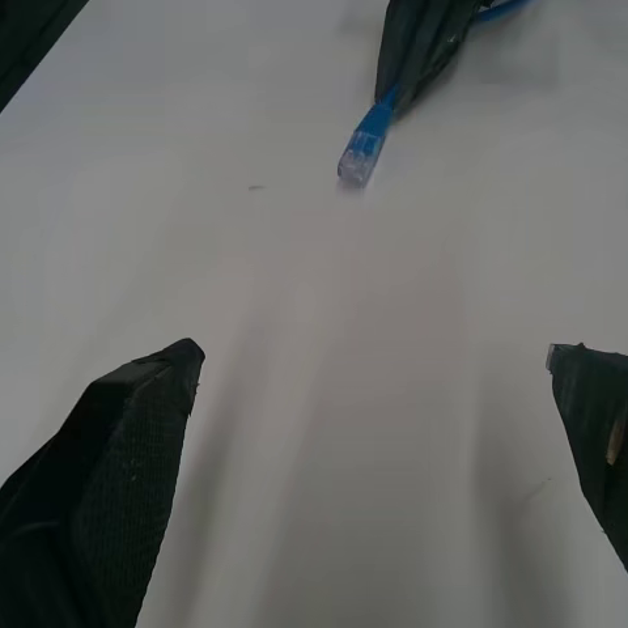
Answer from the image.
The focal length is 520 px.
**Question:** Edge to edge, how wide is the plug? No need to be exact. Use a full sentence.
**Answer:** The plug measures 13 millimeters across.

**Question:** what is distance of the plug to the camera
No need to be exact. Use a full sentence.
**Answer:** The range from the camera to the plug is 202 millimeters.

